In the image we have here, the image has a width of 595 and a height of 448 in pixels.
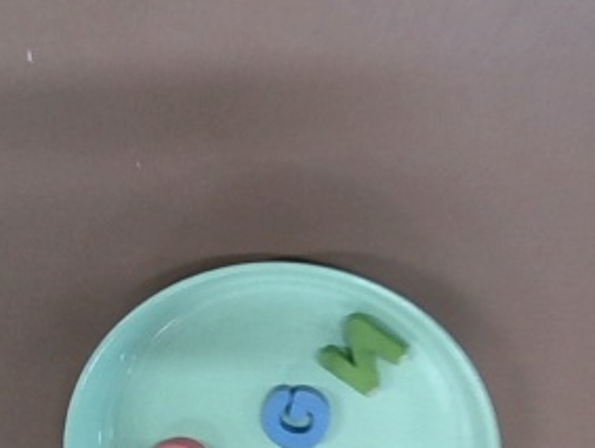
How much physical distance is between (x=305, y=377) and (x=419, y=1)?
0.175 m

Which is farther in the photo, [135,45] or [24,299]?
[24,299]

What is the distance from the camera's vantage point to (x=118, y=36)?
0.354 m

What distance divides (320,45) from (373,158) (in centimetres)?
5.3

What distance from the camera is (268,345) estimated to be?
37.6cm

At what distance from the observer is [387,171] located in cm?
35.6

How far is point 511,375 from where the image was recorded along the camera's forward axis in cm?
37.3

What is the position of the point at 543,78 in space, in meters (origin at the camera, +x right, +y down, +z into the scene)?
(0.104, -0.061, 0.341)

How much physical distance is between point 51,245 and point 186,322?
7.0 centimetres

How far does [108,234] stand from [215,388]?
0.283 ft

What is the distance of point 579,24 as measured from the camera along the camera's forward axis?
0.334 metres

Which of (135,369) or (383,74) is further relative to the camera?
(135,369)

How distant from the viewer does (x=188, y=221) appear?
0.370 meters

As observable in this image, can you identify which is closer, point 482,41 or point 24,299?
point 482,41

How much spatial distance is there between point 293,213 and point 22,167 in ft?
0.398

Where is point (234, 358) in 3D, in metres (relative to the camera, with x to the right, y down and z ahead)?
(-0.029, 0.063, 0.379)

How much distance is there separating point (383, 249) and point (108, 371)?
0.136 m

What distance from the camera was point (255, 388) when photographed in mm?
382

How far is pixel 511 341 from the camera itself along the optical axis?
1.211 feet

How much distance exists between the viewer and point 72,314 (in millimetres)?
386

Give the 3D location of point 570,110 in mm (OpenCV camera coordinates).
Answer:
(117, -49, 343)
